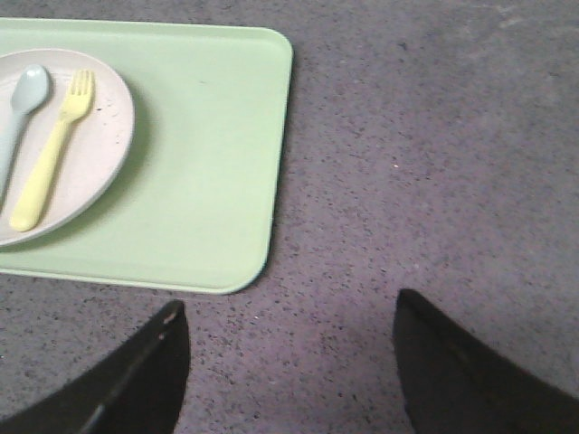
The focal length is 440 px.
**Need the closer of point (271, 390) and point (431, 127) to the camera.**
point (271, 390)

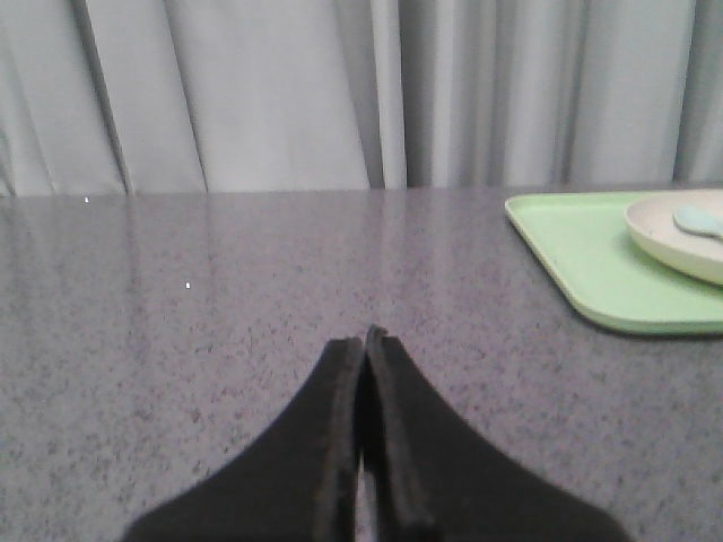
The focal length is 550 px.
**Need the closer of point (11, 133) and point (1, 328) to the camera.**
point (1, 328)

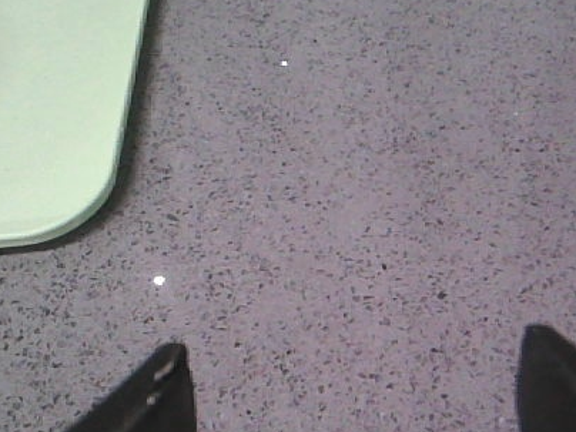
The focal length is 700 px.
**Need the closer of point (405, 225) and point (203, 137) to the camera.**
point (405, 225)

